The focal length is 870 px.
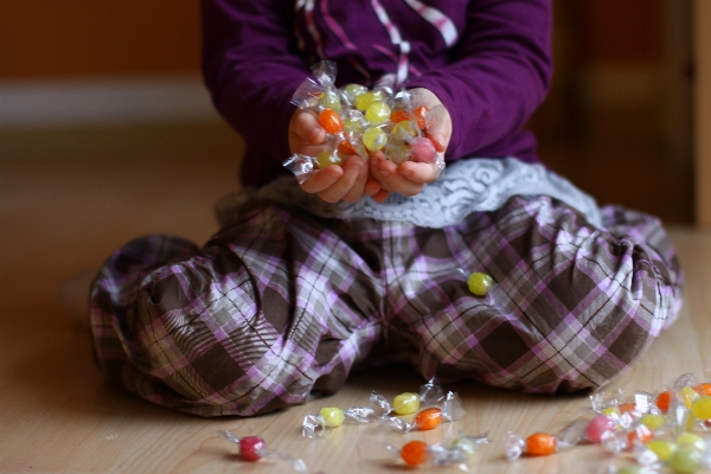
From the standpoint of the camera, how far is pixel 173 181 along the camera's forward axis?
1.97m

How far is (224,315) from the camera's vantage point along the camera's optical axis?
760mm

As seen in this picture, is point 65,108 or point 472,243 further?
point 65,108

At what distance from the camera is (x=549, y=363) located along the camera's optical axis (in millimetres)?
752

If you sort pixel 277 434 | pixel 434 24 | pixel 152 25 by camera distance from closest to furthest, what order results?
1. pixel 277 434
2. pixel 434 24
3. pixel 152 25

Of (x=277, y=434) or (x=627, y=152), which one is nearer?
(x=277, y=434)

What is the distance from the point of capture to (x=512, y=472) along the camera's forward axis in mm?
637

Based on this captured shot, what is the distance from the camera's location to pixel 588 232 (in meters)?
0.83

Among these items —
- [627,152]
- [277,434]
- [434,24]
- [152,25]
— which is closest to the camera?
[277,434]

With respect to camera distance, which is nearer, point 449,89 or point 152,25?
point 449,89

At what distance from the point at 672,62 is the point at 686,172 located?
0.71 feet

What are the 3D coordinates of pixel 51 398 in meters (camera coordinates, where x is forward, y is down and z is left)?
(0.84, 0.16, 0.29)

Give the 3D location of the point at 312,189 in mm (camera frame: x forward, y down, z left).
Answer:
(738, -41, 37)

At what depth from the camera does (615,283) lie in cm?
76

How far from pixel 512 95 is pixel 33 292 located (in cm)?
72

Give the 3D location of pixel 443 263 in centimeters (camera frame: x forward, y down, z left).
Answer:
(85, 3, -9)

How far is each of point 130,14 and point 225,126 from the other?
1.33 feet

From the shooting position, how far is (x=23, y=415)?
0.80m

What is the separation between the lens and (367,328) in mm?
819

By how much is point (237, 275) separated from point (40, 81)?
195 centimetres

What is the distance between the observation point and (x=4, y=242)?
1.49m

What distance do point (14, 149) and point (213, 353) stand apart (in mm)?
1989

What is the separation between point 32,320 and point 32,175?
3.85ft
